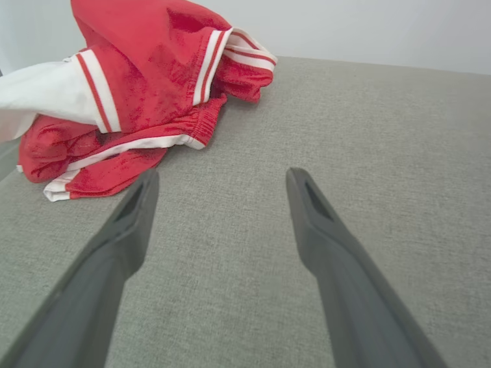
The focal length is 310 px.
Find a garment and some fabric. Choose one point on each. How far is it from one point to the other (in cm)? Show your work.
Garment: pixel (118, 102), depth ≈ 23.7 cm
Fabric: pixel (470, 166), depth ≈ 24.3 cm
Offset across the image ≈ 28.1 cm
Depth offset = 24.3 - 23.7 = 0.6 cm
Straight-line distance = √(offset across the image² + depth offset²) = √(28.1² + 0.6²) = 28.1 cm
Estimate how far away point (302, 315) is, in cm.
17.7
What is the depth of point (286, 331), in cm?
17.1
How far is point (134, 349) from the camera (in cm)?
17.2
